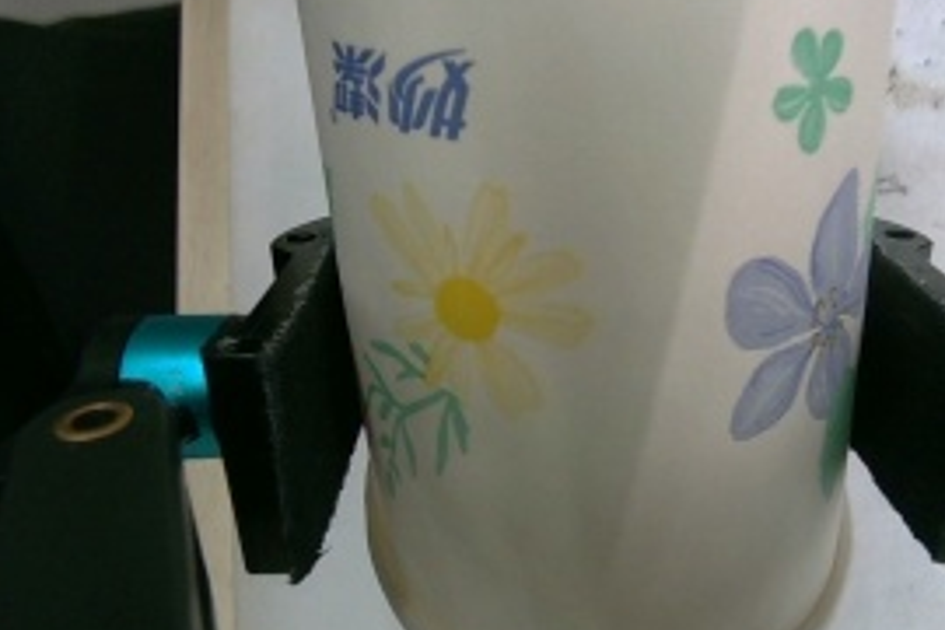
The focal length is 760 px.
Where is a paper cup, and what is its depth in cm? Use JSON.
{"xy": [596, 54], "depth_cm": 6.2}
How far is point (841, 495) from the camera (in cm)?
9.6
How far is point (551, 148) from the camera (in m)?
0.066
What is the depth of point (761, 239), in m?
0.071
